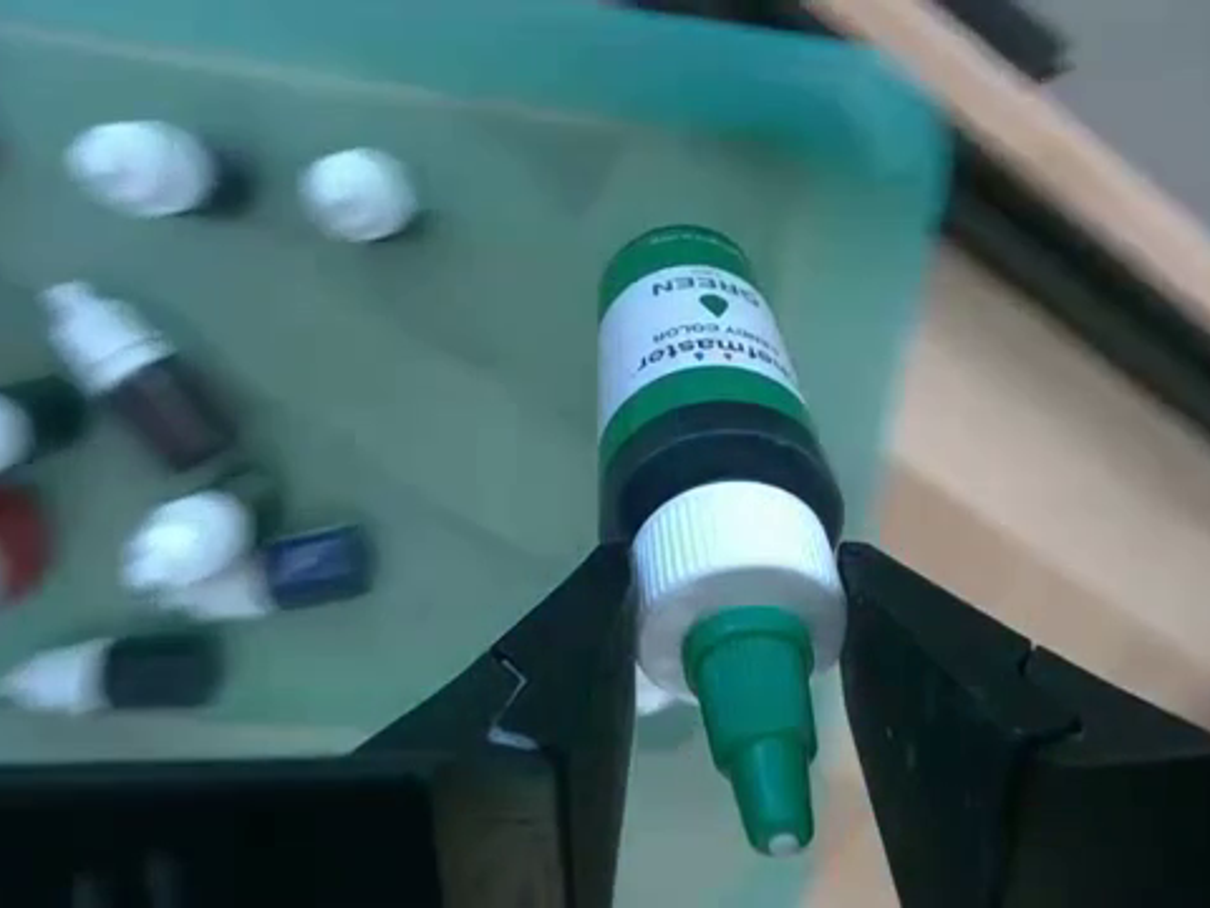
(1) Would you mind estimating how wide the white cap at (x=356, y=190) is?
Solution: 2.0 cm
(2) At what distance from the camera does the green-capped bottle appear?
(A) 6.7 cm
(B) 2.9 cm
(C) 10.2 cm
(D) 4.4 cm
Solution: C
